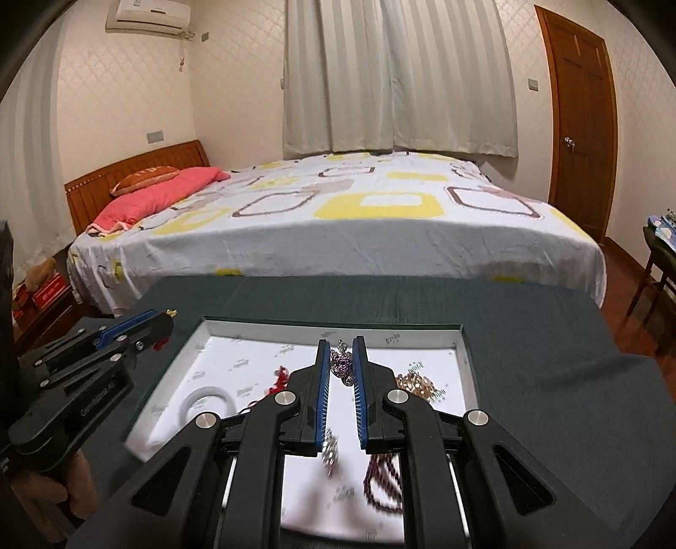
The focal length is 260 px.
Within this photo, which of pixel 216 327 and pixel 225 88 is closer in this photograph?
pixel 216 327

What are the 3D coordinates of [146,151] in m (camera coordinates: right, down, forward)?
(-1.442, -0.977, 1.320)

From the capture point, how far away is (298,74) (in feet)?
4.436

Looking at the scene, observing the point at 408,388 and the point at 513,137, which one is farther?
the point at 513,137

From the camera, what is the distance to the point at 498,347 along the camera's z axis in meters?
0.267

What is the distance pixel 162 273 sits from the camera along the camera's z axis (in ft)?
1.963

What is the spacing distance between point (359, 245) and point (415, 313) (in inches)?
6.55

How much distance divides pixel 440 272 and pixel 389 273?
93 mm

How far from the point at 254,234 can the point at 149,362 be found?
325 millimetres

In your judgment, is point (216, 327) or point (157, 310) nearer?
point (216, 327)

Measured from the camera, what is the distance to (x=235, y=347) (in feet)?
1.011

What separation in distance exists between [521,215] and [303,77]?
1714 millimetres

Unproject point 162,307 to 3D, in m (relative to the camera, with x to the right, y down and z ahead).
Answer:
(-0.359, 0.048, 0.429)

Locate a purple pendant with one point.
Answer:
(344,365)

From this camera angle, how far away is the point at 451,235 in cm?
41.1

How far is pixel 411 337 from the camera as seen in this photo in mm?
274

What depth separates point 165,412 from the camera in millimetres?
221

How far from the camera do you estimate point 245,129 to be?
5.590 feet
